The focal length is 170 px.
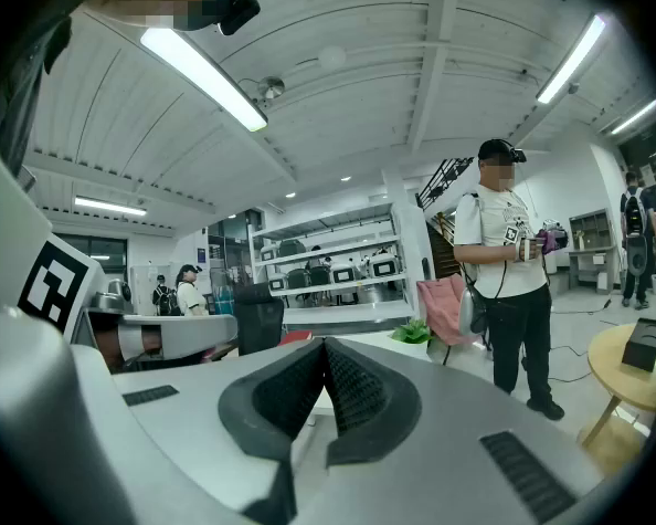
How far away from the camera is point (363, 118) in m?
1.655

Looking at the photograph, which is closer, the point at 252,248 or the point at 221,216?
the point at 252,248

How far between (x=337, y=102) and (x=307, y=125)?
0.461 metres

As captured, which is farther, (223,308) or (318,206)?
(318,206)

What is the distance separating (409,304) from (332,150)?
96.30 inches

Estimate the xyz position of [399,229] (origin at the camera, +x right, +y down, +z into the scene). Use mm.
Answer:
(974, -448, 2153)

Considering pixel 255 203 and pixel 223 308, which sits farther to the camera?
pixel 223 308

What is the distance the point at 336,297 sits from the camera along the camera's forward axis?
395.2cm

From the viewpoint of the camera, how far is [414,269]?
6.662 feet

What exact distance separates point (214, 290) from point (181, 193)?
3186mm

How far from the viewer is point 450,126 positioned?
170.6 cm

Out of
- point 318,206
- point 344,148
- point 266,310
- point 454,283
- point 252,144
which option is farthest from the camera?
point 318,206

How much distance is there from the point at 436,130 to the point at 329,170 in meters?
1.812

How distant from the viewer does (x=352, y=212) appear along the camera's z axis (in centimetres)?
199.4

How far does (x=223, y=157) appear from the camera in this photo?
180.5 cm

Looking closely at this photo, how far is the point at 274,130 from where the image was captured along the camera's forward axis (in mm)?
1633

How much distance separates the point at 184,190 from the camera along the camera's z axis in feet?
7.188

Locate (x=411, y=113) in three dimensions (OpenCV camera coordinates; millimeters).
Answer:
(1079, -1889, 1551)

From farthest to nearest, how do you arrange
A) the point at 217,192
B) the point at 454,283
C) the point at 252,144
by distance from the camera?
the point at 217,192 → the point at 454,283 → the point at 252,144

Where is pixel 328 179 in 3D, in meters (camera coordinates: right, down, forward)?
(0.013, -1.377, 2.583)

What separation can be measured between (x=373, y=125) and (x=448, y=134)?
4.333 ft

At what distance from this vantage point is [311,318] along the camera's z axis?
2.082m

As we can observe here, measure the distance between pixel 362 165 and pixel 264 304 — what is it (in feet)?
7.930
